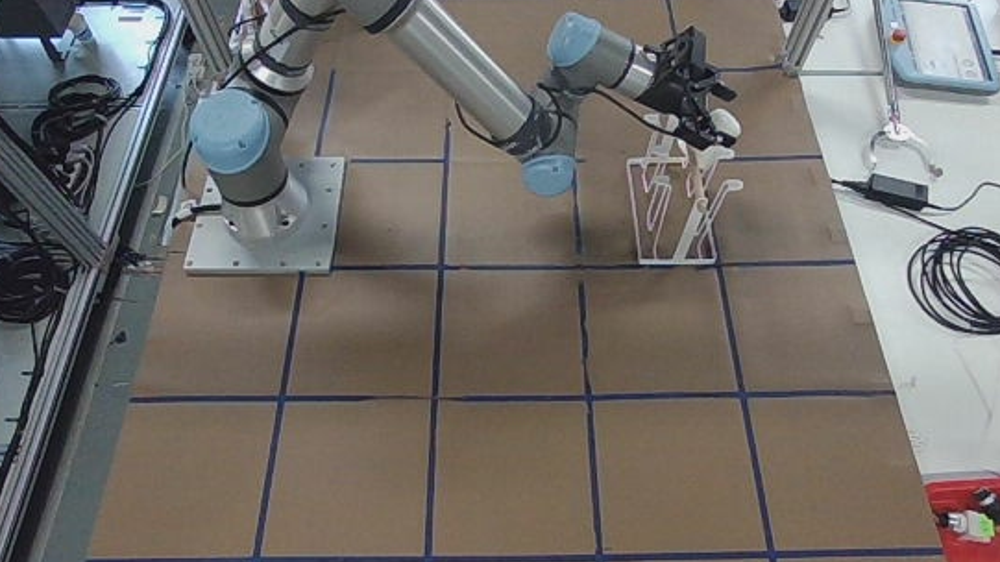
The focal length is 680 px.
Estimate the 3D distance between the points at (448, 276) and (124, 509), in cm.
59.6
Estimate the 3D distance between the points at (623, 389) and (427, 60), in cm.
56.4
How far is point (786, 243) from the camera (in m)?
1.197
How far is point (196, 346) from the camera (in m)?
1.111
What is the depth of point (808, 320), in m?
1.121
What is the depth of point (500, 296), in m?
1.152
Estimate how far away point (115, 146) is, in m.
2.183
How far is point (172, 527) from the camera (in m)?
0.970
